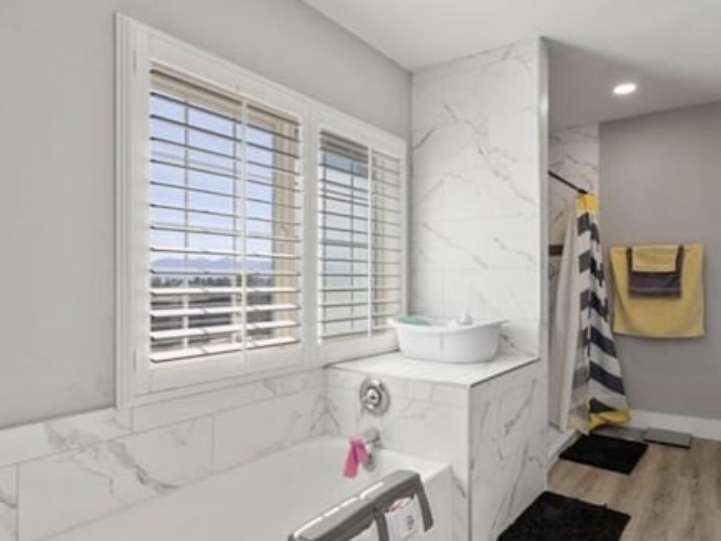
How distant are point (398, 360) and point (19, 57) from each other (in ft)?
5.97

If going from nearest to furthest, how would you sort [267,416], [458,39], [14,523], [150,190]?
[14,523] → [150,190] → [267,416] → [458,39]

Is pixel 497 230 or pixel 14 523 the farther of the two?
pixel 497 230

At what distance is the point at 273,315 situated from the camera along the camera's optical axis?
2144 millimetres

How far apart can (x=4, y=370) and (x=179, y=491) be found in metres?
0.67

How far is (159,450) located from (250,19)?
1685mm

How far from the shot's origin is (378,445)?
2.08 metres

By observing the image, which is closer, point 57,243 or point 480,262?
point 57,243

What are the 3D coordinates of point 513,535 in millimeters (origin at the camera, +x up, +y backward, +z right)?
(-1177, -2009, 684)

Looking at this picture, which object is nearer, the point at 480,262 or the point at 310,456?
the point at 310,456

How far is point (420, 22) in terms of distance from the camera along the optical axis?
2.36 metres

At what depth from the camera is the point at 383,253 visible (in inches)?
107

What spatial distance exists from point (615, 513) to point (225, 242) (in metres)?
2.15

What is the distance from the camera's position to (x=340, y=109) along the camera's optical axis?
2.44 meters

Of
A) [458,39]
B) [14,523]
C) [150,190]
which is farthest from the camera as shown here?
[458,39]

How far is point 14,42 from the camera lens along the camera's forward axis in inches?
57.4

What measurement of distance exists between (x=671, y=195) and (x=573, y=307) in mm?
1195

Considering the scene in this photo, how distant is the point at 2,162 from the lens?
1.43 metres

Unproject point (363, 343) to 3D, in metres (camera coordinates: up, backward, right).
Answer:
(-0.39, -2.51, 0.03)

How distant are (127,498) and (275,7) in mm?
1970

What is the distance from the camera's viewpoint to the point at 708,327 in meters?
3.09

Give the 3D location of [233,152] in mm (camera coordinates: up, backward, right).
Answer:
(446, -1915, -465)

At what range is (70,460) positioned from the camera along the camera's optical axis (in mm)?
1522
